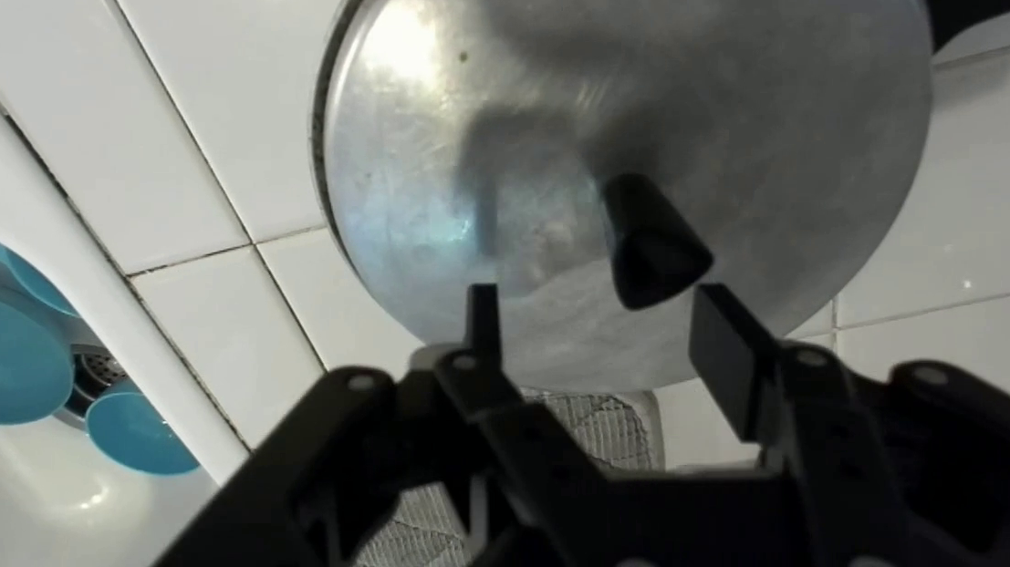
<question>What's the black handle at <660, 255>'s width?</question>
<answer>The black handle at <660, 255>: about 1.9 cm.</answer>
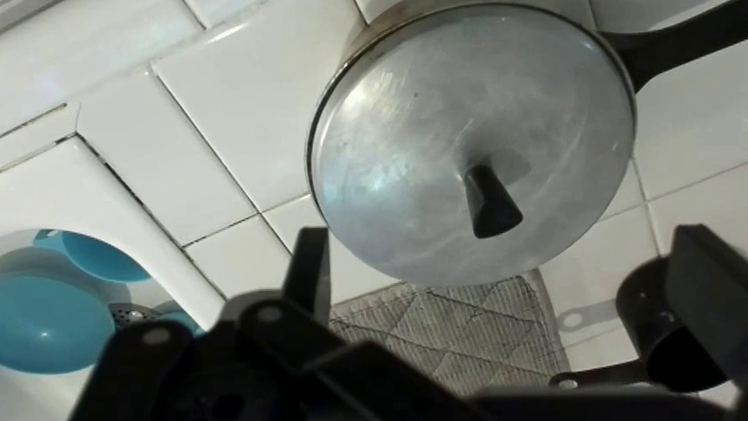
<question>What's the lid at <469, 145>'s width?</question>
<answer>The lid at <469, 145>: about 15.0 cm.</answer>
